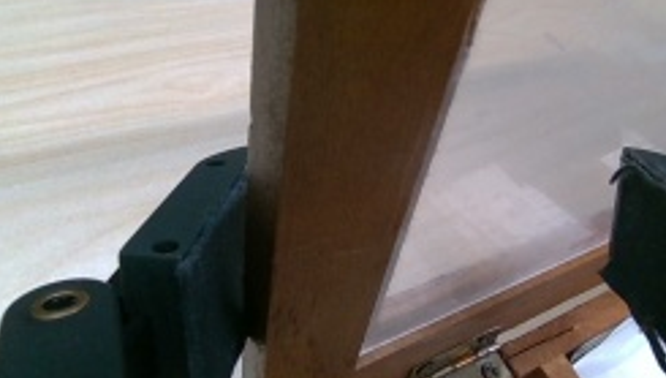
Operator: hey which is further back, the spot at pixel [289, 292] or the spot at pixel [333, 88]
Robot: spot at pixel [289, 292]
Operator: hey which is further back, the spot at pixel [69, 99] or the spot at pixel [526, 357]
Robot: spot at pixel [69, 99]
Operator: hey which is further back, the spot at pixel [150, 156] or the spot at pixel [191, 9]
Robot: spot at pixel [191, 9]
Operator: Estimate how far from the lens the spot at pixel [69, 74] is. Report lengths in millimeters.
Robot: 226
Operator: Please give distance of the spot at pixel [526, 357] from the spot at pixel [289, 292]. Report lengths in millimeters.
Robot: 79
